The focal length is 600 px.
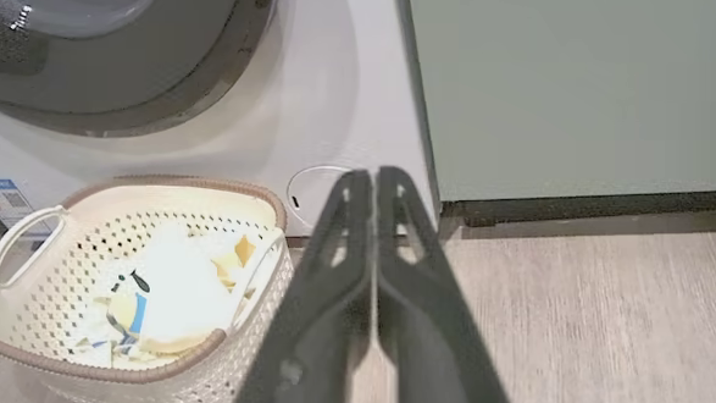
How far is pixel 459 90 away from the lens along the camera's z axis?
0.546 meters

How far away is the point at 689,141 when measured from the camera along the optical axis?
551mm

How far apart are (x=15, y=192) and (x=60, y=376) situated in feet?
1.101

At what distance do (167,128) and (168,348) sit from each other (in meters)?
0.208

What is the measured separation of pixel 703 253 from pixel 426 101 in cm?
35.4

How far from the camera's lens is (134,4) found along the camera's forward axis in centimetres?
55.6

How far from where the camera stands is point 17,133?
691 mm

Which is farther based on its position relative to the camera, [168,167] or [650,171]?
[168,167]

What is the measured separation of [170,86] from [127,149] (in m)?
0.160

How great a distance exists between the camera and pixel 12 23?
0.588 meters

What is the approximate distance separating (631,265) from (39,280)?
636 mm

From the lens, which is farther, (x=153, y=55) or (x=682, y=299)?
(x=682, y=299)

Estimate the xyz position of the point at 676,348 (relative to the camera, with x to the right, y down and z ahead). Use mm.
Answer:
(299, 138, 576)

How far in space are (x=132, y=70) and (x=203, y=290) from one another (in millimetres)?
214

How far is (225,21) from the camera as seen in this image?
49.1 centimetres

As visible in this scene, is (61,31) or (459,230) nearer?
(61,31)

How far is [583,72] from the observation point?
513 mm

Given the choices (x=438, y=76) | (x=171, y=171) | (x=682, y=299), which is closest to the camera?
(x=438, y=76)

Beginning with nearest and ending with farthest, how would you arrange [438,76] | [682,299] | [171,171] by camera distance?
[438,76], [682,299], [171,171]

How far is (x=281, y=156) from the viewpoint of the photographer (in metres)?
0.646

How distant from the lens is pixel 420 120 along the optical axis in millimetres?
584

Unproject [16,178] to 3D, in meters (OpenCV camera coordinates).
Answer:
(-0.425, -0.029, 0.754)

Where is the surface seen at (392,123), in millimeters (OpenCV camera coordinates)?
(33, -77, 589)
